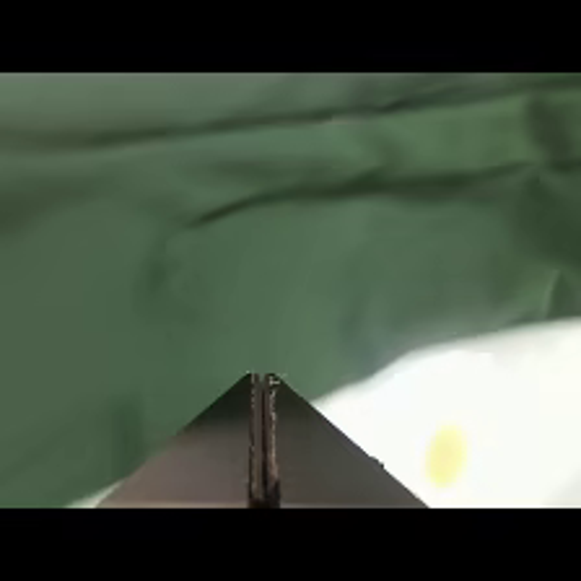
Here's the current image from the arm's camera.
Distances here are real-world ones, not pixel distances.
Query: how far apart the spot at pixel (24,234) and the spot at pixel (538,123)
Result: Estimated: 298 millimeters.
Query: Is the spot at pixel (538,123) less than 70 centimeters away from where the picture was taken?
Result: yes
